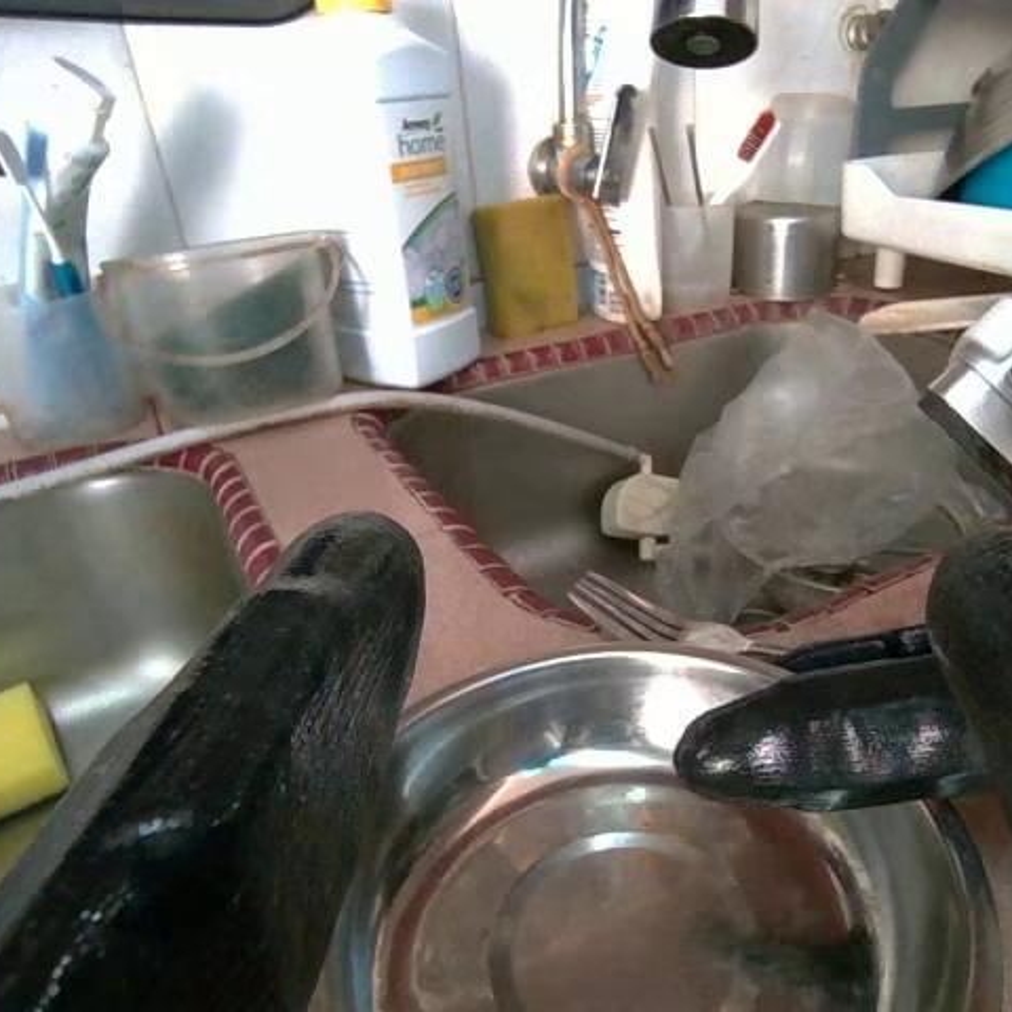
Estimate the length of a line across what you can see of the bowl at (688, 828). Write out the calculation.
Physical size: about 13.3 cm
Edges: (386, 828), (960, 828)
Apparent size = 960 - 386 = 574 px
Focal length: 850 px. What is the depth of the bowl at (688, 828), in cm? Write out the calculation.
Depth = focal length * physical size / apparent size = 850 * 13.3 / 574 = 19.7 cm
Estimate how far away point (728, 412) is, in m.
0.615
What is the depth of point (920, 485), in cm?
54.0
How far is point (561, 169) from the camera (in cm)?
58.4
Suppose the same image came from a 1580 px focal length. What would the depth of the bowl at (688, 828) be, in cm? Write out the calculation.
Depth = focal length * physical size / apparent size = 1580 * 13.3 / 574 = 36.6 cm
